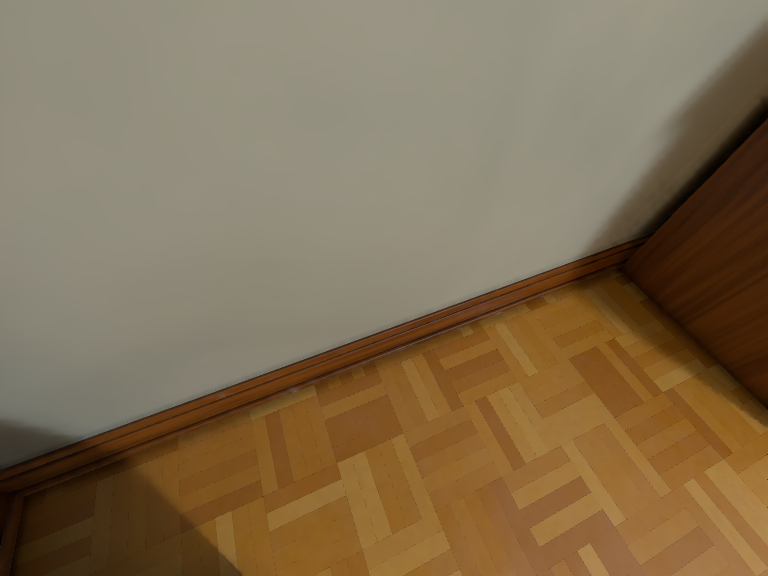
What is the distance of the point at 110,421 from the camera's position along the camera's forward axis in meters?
0.46

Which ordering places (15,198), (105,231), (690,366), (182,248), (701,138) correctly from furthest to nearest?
1. (690,366)
2. (701,138)
3. (182,248)
4. (105,231)
5. (15,198)

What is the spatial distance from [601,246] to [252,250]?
69.3 cm

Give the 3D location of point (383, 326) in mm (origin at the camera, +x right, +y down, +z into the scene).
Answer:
(-1, 68, 569)

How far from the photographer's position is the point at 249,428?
1.821ft

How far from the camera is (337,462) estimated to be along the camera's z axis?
527 millimetres

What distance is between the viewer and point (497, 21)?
243 mm

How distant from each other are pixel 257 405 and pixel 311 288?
29.6cm

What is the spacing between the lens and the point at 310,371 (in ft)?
1.87

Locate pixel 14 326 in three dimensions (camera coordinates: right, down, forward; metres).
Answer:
(-0.328, 0.034, 0.283)

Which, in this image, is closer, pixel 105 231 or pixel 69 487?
pixel 105 231

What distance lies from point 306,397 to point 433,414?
0.23 meters

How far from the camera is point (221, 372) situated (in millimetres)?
477

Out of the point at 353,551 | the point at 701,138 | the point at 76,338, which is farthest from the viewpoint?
the point at 701,138

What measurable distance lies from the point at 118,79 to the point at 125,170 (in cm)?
6.0

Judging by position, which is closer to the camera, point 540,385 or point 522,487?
point 522,487

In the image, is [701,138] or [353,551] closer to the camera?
[353,551]

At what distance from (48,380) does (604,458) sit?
2.562 feet

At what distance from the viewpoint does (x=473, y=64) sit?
10.29 inches

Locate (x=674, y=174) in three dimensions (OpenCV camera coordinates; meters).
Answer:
(0.501, -0.196, 0.552)

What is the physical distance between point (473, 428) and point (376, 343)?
22.5cm

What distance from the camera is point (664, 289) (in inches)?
26.95

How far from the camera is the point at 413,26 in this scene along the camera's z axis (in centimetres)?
22.3
